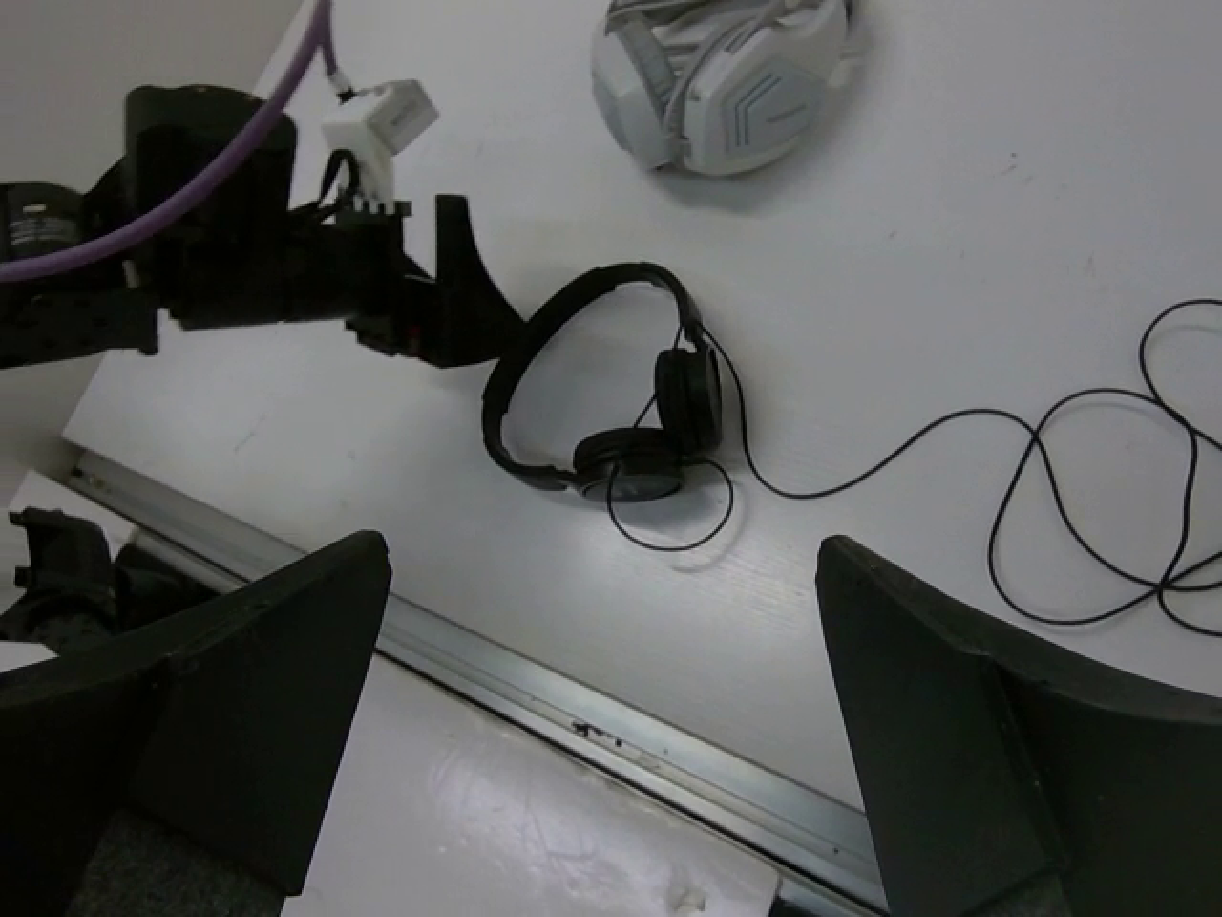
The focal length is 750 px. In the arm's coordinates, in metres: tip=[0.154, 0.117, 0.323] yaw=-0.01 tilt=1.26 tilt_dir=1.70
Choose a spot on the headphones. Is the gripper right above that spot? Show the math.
Headphones: pixel (625, 467)
Spot straight below the gripper: (836, 673)
Offset right in the picture: about -0.105 m
Offset up in the picture: about 0.117 m
Picture right, in the arm's axes = (cos(yaw), sin(yaw)) = (cos(-0.01), sin(-0.01)) = (1.000, -0.010)
Picture up, in the arm's axes = (-sin(yaw), cos(yaw)) = (0.010, 1.000)
Move = offset right * picture right + offset up * picture up = -0.105 * (1.000, -0.010) + 0.117 * (0.010, 1.000) = (-0.104, 0.118) m
Target = tip + move = (0.154, 0.117) + (-0.104, 0.118) = (0.050, 0.235) m
Length of the move = sqrt((-0.104)^2 + 0.118^2) = 0.157 m
Lined up (within 0.02 m)? 0.157 >= 0.02, so no
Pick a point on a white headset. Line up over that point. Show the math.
White headset: pixel (739, 100)
Spot straight below the gripper: (836, 673)
Offset right in the picture: about -0.016 m
Offset up in the picture: about 0.344 m
Picture right, in the arm's axes = (cos(yaw), sin(yaw)) = (cos(-0.01), sin(-0.01)) = (1.000, -0.010)
Picture up, in the arm's axes = (-sin(yaw), cos(yaw)) = (0.010, 1.000)
Move = offset right * picture right + offset up * picture up = -0.016 * (1.000, -0.010) + 0.344 * (0.010, 1.000) = (-0.013, 0.344) m
Target = tip + move = (0.154, 0.117) + (-0.013, 0.344) = (0.141, 0.461) m
Length of the move = sqrt((-0.013)^2 + 0.344^2) = 0.344 m
Lined up before moving (within 0.02 m)? 0.344 >= 0.02, so no
